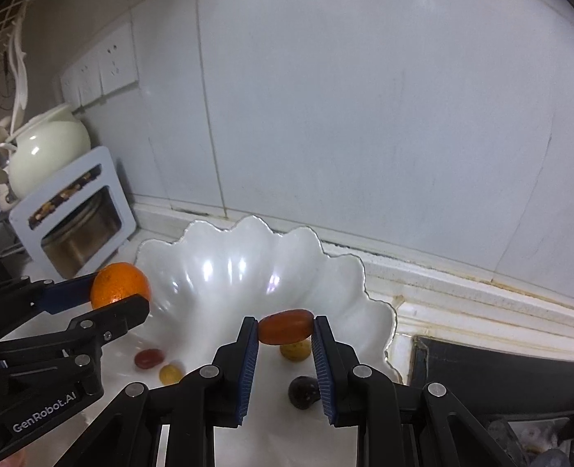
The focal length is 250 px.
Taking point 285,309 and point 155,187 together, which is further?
point 155,187

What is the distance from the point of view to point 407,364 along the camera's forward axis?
20.5 centimetres

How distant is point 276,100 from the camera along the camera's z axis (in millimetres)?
209

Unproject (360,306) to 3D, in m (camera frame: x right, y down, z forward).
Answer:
(0.064, 0.063, 0.208)

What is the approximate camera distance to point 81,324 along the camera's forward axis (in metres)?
0.08

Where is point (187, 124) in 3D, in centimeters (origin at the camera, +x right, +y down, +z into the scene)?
(-11.4, -12.8, 25.8)

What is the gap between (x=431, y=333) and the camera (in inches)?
8.98

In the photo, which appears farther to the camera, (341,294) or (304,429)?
(341,294)

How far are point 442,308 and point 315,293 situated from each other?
0.16 meters

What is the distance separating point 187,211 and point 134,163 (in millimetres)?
122

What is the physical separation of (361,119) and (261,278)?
0.615 ft

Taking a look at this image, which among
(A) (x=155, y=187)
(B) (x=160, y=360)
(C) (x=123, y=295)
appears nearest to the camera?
(C) (x=123, y=295)

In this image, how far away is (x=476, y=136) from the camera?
0.15 meters

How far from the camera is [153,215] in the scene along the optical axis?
364 millimetres

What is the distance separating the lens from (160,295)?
0.802 feet

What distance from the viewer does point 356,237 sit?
268 mm

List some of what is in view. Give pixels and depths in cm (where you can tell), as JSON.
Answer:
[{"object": "small red oval tomato", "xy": [286, 326], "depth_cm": 11.2}, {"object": "black gas stove", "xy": [527, 404]}, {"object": "mandarin", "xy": [120, 286], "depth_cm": 12.7}]

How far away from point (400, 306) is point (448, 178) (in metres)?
0.15
